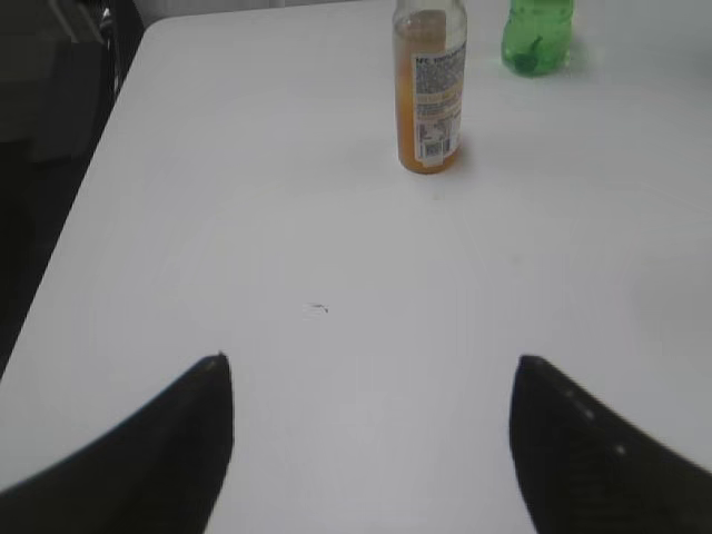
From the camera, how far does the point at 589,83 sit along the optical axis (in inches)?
20.58

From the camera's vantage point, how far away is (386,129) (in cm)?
51.0

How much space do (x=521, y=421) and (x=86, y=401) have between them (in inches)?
13.36

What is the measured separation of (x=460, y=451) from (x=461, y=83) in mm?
264

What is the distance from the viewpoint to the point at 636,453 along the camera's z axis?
80 mm

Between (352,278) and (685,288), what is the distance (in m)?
0.23

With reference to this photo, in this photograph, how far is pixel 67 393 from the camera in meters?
0.37

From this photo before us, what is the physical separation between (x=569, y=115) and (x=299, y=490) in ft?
1.28

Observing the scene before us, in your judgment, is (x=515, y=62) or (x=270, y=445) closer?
(x=270, y=445)

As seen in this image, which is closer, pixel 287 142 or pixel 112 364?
pixel 112 364

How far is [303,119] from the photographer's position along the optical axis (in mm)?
526

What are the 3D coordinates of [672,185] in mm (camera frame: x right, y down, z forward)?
(248, -52, 436)

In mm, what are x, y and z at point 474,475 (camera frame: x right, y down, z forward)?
(67, 131, 320)

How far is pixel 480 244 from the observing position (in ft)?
1.38

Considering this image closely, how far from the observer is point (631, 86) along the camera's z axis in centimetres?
51.5

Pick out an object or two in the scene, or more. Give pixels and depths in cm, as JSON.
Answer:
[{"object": "green bottle", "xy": [536, 38], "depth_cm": 50.1}, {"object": "juice bottle", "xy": [431, 94], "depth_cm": 40.8}]

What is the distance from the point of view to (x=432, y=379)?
0.36 meters

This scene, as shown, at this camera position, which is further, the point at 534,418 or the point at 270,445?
the point at 270,445
